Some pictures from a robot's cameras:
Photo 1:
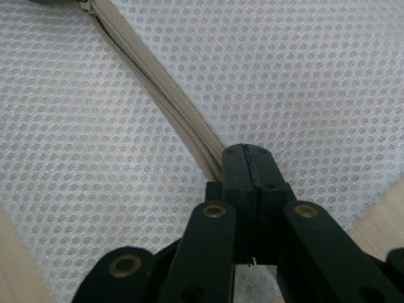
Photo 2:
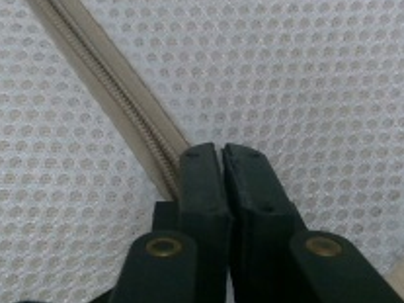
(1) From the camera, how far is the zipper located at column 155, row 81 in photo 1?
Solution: 4.7 inches
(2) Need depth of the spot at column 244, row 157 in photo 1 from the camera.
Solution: 3.5 inches
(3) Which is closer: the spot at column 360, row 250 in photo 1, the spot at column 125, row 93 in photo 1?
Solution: the spot at column 360, row 250 in photo 1
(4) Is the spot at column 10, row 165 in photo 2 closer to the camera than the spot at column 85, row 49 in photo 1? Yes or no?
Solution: yes
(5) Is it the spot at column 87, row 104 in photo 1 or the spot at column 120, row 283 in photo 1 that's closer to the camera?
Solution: the spot at column 120, row 283 in photo 1
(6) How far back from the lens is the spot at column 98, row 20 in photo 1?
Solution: 5.0 inches
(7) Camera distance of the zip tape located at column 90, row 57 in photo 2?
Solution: 4.0 inches
